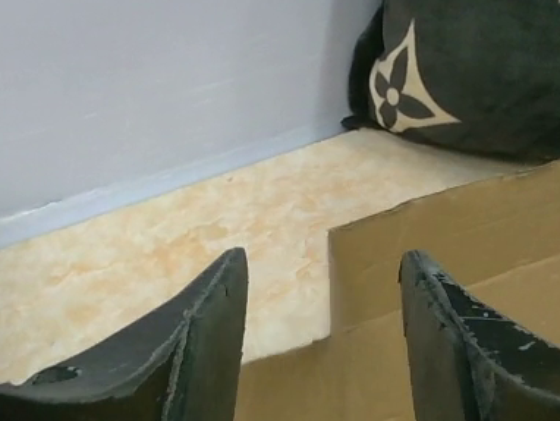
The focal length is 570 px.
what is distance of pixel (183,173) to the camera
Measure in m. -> Estimated at 0.638 meters.
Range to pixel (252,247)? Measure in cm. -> 54.5 centimeters or so.
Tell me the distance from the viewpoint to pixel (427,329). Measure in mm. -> About 112 millimeters from the camera.
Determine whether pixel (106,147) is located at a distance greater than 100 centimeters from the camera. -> no
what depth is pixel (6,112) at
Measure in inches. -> Depth: 20.9 inches.
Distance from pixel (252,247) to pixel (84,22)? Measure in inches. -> Roughly 9.9 inches in a straight line.
